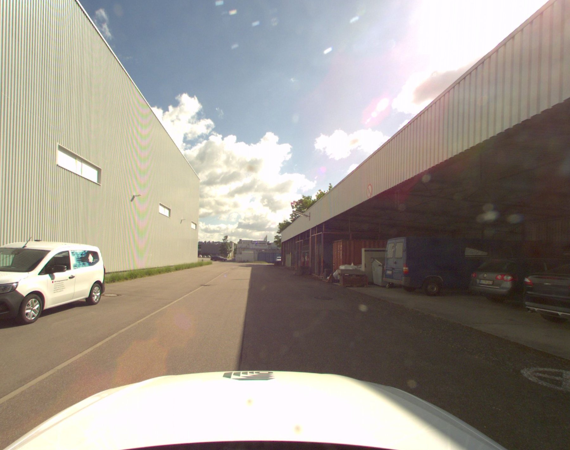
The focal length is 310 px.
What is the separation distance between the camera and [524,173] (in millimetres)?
14409

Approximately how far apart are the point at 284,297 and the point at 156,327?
5.62 m

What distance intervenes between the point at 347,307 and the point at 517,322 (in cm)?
375

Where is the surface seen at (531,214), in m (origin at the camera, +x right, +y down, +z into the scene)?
(15.73, -0.52, 22.50)

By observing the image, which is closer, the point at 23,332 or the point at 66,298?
the point at 23,332

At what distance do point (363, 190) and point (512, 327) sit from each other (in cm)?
817

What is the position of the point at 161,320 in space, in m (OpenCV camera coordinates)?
(-3.00, 2.28, 6.92)

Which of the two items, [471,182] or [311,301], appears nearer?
[311,301]

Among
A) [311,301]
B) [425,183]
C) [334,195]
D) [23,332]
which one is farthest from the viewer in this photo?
[334,195]

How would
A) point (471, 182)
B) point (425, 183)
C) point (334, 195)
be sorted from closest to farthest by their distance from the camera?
1. point (471, 182)
2. point (425, 183)
3. point (334, 195)

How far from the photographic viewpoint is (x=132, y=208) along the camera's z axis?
74.8ft

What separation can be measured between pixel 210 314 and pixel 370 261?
1141 centimetres

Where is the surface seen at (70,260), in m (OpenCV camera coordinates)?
(-5.65, 0.89, 7.31)

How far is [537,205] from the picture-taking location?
19.8 m

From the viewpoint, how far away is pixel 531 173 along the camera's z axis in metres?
14.4

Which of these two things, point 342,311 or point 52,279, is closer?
point 52,279

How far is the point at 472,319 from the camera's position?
25.1 feet

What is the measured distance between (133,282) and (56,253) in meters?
9.37

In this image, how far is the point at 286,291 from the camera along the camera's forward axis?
13.0m

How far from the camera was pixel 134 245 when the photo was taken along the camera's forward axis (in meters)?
23.2

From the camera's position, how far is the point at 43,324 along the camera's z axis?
5.81m

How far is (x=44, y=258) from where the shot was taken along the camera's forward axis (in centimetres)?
738

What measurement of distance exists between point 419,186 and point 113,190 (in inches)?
735
